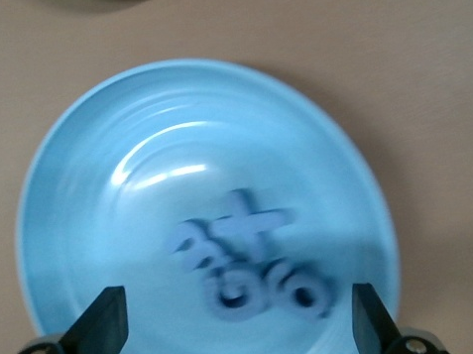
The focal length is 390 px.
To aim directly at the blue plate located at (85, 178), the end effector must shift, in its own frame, up.
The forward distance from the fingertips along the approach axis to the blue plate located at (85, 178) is 0.05 m.
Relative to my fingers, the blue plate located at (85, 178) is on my left.
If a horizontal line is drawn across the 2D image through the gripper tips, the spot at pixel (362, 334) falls below it.
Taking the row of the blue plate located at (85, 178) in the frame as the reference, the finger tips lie below it.
